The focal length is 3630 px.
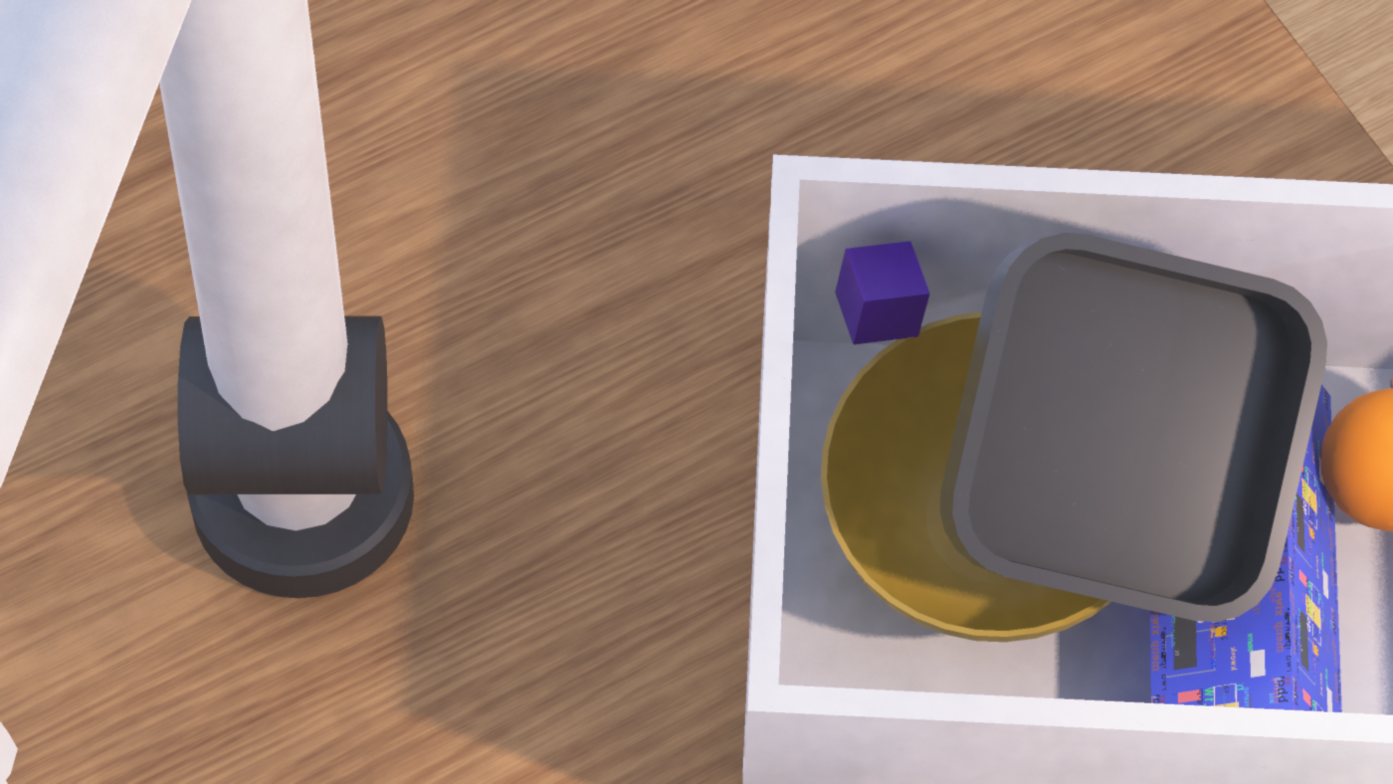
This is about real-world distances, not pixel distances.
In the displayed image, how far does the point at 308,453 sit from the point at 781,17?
43.8cm

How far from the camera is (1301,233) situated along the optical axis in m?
1.827

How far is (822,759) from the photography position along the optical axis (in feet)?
5.643

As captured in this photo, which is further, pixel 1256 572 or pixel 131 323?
pixel 131 323

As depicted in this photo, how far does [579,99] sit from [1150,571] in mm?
454

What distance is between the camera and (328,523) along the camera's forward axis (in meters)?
1.863

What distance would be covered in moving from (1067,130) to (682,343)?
0.832 ft

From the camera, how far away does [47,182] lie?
4.428 feet

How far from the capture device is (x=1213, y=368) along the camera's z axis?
5.850 feet

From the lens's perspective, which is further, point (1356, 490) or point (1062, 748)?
point (1356, 490)

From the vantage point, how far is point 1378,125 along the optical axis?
291.7 centimetres

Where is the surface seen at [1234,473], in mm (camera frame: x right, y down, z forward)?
(264, 40, 1784)

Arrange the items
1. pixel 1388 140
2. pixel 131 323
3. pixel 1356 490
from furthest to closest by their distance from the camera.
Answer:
pixel 1388 140
pixel 131 323
pixel 1356 490

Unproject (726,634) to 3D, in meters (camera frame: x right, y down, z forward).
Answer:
(0.016, 0.125, 1.875)

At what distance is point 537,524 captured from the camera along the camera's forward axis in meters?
1.903

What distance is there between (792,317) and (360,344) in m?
0.212

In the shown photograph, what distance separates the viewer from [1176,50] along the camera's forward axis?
204.5 centimetres
